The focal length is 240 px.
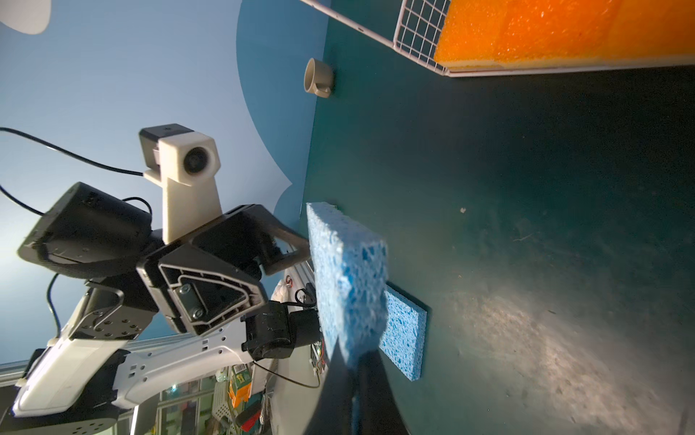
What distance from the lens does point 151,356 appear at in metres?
0.385

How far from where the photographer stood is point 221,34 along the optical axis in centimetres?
56.5

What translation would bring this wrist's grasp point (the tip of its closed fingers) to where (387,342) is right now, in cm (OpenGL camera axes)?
(5.1, -12.4, -22.2)

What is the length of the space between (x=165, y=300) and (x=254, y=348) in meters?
0.303

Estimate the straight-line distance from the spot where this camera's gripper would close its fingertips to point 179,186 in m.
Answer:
0.164

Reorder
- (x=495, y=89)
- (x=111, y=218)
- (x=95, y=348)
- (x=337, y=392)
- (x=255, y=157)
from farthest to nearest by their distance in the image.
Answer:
(x=255, y=157)
(x=95, y=348)
(x=495, y=89)
(x=111, y=218)
(x=337, y=392)

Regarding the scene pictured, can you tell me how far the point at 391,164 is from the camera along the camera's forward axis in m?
0.354

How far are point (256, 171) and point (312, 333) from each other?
0.417 metres

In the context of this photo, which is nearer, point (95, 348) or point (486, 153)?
point (486, 153)

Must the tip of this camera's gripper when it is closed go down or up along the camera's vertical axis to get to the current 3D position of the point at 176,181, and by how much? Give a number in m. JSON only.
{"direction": "up", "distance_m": 0.062}

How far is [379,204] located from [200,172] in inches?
9.77

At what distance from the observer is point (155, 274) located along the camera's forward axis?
0.174 metres

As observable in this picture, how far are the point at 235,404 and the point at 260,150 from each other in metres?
0.785

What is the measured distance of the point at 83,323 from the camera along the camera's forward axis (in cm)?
25.0

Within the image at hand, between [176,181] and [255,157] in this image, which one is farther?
[255,157]

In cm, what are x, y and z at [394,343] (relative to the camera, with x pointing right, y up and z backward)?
(5.7, -16.9, -30.4)

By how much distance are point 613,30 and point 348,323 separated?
206 mm

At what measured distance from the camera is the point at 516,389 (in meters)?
0.199

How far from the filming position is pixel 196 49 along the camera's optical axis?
21.73 inches

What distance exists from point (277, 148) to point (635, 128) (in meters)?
0.659

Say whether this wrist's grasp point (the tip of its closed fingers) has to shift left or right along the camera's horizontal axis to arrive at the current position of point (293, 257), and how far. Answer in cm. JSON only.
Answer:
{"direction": "left", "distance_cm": 4.8}

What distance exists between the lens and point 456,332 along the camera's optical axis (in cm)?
24.8

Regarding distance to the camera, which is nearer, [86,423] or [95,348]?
[95,348]

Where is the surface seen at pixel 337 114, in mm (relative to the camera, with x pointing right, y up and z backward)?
(-24, 168, -520)

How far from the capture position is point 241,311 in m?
0.175

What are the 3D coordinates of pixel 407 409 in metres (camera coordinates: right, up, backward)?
(0.071, -0.241, -0.299)

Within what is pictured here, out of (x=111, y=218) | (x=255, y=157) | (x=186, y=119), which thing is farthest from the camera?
(x=255, y=157)
